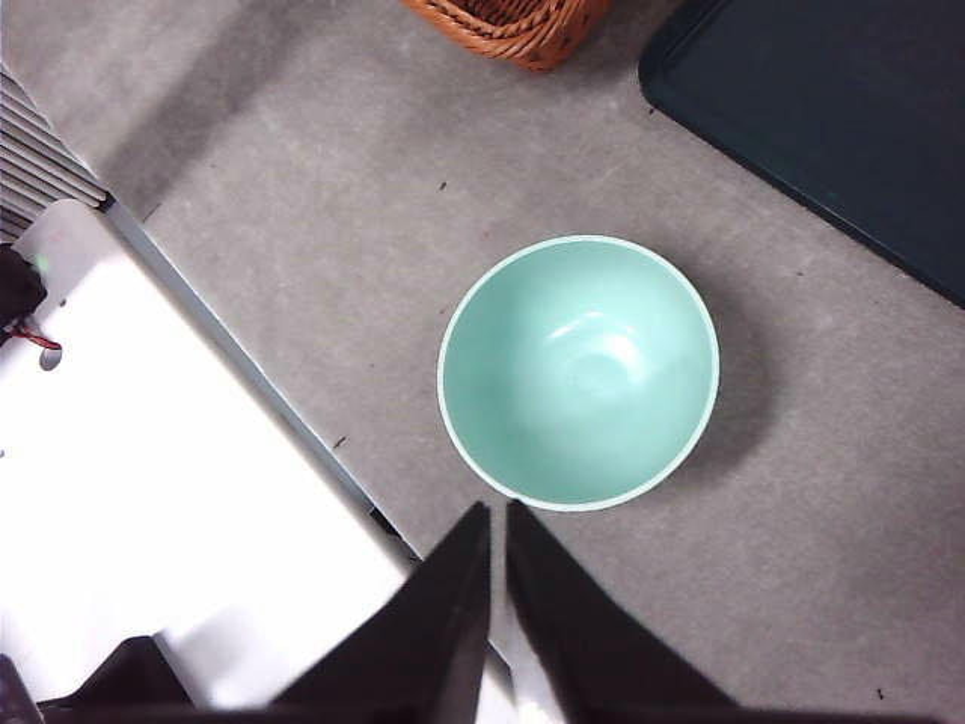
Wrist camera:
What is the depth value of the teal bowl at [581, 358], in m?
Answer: 0.339 m
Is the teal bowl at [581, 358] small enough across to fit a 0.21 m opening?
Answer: Yes
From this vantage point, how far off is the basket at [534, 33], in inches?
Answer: 12.9 in
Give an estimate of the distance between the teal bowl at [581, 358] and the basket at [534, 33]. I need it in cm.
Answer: 15.8 cm
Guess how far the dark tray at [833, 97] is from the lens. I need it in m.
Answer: 0.334 m
